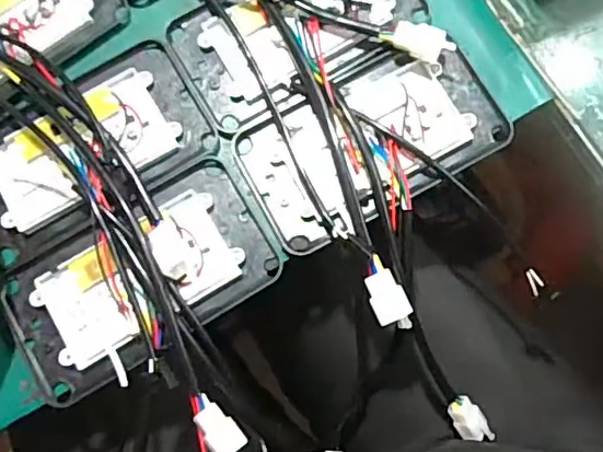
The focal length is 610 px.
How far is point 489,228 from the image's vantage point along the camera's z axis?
3.443ft

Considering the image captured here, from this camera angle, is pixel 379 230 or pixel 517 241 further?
pixel 517 241

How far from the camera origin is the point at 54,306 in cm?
36.7

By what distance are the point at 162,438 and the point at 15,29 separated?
0.28 m

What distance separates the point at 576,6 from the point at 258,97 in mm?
219

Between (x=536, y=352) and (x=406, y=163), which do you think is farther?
(x=536, y=352)

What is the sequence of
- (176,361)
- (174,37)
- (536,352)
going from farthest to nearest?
(536,352) > (174,37) > (176,361)

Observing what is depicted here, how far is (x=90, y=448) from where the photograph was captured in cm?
41.6

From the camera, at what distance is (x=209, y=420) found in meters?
0.34

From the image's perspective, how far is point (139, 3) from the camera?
0.41 metres

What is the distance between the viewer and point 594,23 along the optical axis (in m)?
0.40

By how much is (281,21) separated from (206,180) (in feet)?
0.37

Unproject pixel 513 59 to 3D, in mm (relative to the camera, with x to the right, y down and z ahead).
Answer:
(137, -107, 387)

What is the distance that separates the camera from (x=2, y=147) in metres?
0.39

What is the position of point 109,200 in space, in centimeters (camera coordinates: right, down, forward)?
(-11.1, -1.5, 36.3)

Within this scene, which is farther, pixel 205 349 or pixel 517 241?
pixel 517 241

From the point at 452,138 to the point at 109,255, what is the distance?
21.4cm

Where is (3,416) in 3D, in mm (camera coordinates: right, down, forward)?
(-169, 109, 357)

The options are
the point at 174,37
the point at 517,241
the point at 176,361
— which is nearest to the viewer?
the point at 176,361

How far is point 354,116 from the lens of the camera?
36.7cm

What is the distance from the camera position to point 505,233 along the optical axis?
1045 mm

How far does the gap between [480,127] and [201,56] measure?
0.18 m

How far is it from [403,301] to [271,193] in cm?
10.3
